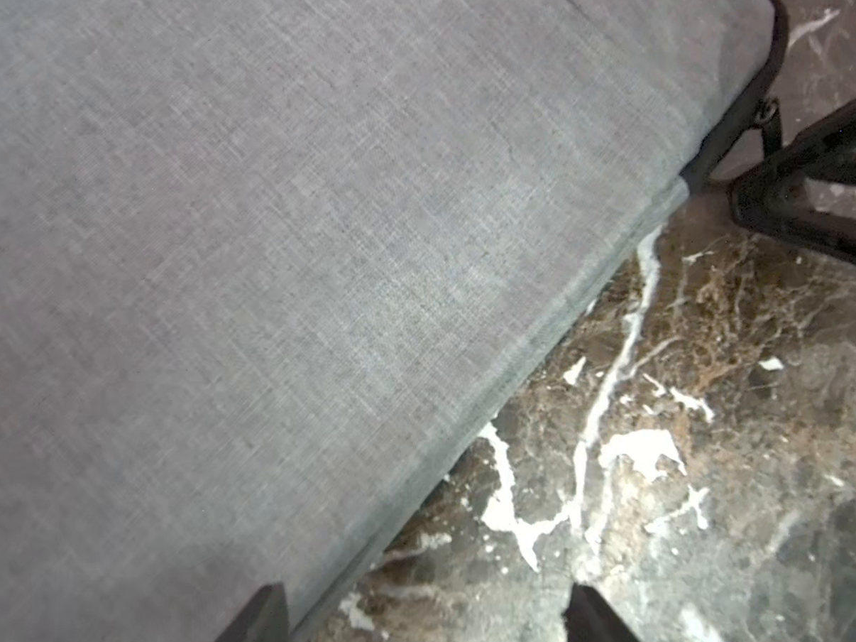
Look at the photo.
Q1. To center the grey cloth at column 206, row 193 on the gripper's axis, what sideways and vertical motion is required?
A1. Left by 0.06 metres, up by 0.06 metres

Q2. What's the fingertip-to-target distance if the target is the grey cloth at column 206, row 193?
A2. Approximately 0.11 metres

